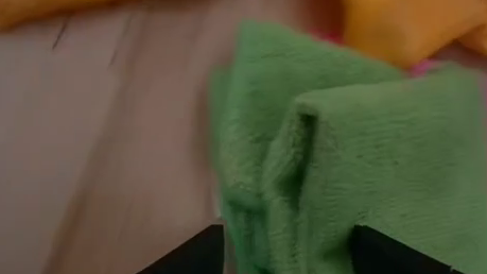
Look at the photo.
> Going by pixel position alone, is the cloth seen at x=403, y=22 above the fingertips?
yes
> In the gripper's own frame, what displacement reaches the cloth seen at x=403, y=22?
right by 53 mm, up by 71 mm, forward by 73 mm
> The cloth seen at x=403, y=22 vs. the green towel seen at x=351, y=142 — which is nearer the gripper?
green towel
